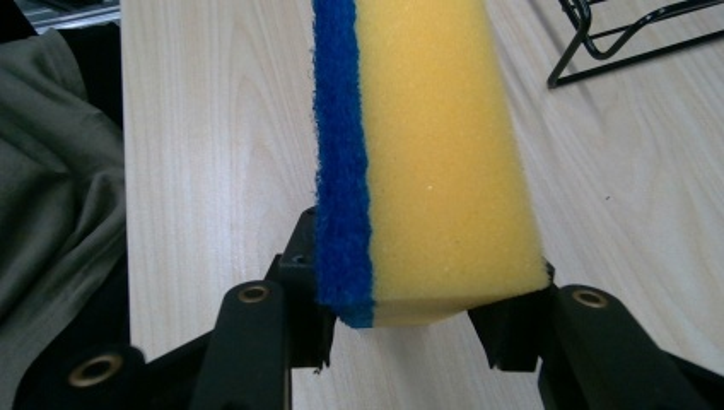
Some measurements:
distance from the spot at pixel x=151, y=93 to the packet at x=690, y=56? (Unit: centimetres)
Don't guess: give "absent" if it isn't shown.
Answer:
absent
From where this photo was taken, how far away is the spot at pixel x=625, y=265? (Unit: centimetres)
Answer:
16.1
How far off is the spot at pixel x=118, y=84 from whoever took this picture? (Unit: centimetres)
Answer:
32.0
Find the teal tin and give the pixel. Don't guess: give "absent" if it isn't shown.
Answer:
absent
